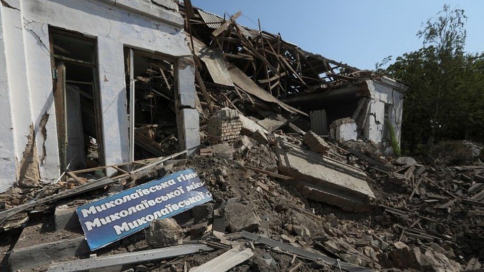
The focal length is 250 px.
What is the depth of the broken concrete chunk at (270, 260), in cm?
319.3
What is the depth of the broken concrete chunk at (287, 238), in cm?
400.8
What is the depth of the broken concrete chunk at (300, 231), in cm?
444.3
